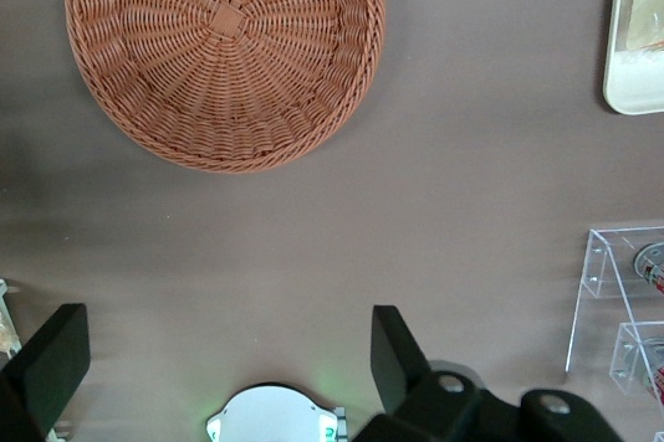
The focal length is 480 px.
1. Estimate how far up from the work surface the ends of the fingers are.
About 14.7 in
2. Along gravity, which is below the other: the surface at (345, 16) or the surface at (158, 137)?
The surface at (345, 16)
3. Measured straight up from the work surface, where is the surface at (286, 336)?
About 0.0 in
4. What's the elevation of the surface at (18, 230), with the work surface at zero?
About 0.0 in
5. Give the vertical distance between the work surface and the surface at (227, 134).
About 0.9 in
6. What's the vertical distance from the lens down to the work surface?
About 19.9 in
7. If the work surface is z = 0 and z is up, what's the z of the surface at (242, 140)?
About 1.2 in
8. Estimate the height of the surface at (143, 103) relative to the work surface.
About 1.1 in
